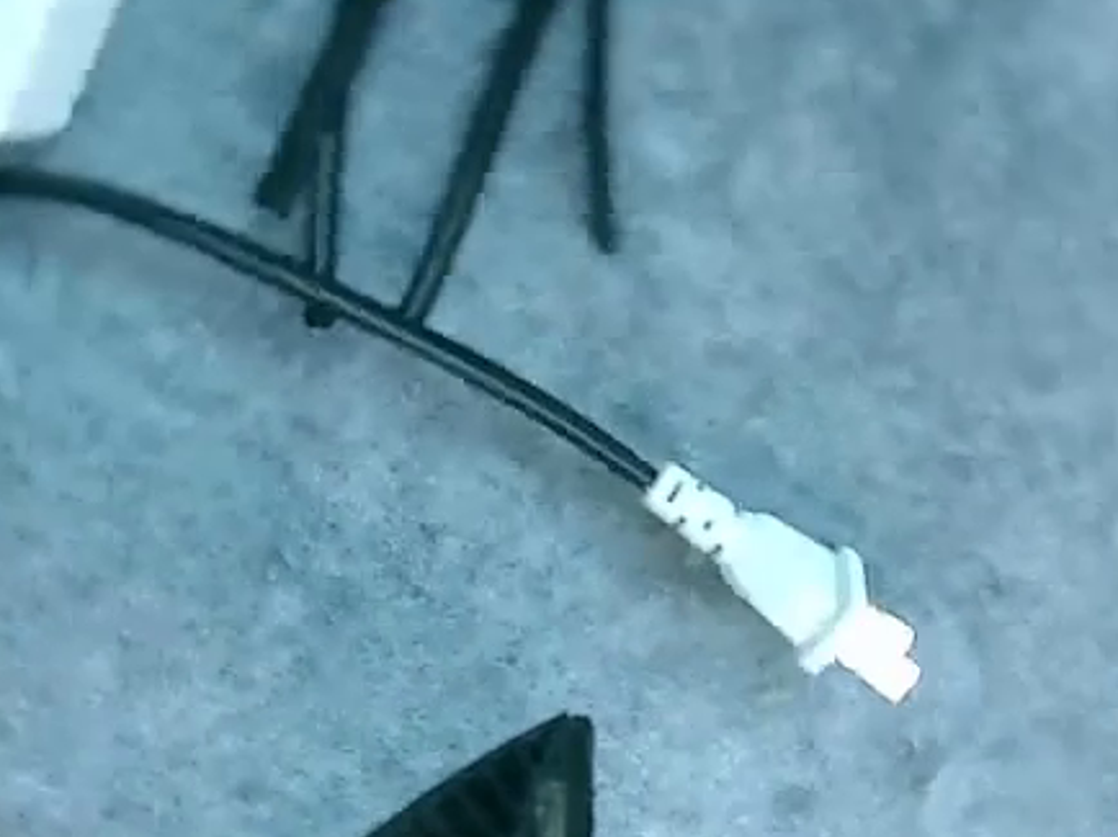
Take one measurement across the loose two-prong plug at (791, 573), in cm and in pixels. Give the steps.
Physical span: about 1.5 cm
Endpoints: (756, 609), (822, 544)
Span in pixels = sqrt((822 - 756)^2 + (609 - 544)^2) = 93 px
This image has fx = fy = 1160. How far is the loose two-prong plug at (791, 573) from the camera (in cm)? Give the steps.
Distance = focal length * physical span / span in pixels = 1160 * 1.5 / 93 = 18.7 cm
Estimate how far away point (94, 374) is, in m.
0.186
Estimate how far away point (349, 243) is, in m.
0.179
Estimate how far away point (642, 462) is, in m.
0.188
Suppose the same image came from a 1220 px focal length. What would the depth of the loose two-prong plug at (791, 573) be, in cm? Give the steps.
Distance = focal length * physical span / span in pixels = 1220 * 1.5 / 93 = 19.7 cm
